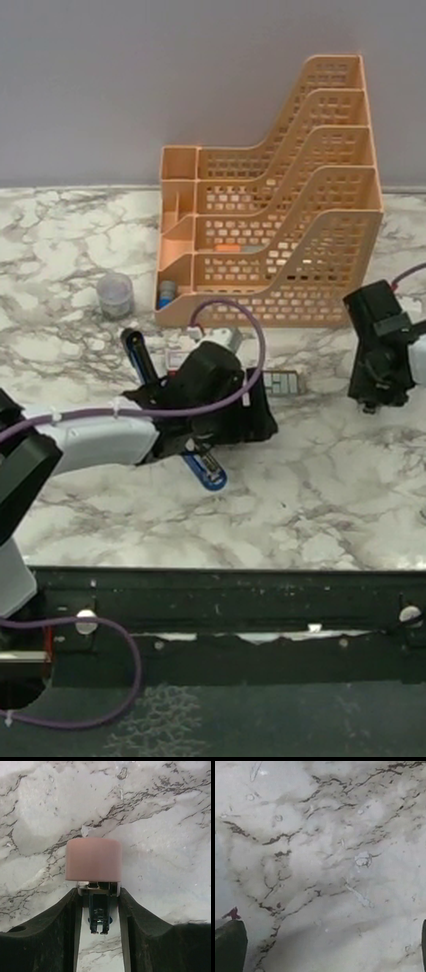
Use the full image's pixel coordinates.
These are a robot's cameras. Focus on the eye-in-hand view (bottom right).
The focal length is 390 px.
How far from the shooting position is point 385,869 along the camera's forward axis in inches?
7.23

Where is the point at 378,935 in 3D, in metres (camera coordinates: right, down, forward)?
(0.029, 0.034, 0.189)

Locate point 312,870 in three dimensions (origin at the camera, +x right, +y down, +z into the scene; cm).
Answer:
(-0.3, 0.2, 16.7)

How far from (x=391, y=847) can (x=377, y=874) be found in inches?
0.57

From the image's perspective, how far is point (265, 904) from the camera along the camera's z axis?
0.527 feet

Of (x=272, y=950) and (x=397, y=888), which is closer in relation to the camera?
(x=272, y=950)

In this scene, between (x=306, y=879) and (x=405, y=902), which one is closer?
(x=306, y=879)

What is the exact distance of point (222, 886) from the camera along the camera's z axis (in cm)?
15.2

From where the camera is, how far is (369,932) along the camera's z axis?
186mm

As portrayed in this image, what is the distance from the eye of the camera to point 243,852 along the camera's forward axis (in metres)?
0.153

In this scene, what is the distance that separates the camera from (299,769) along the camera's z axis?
0.157 m

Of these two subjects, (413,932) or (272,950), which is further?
(413,932)

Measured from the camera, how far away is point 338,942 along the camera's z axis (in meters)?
0.179

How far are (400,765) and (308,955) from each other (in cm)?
9.6

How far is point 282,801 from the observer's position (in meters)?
0.156

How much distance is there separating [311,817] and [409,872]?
0.060 meters

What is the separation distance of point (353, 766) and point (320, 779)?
0.055 ft

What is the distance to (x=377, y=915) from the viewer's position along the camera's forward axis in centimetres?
18.6

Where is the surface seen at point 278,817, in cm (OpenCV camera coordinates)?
(-1.6, -1.9, 15.7)

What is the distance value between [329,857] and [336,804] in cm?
2.3

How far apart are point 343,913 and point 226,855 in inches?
2.34
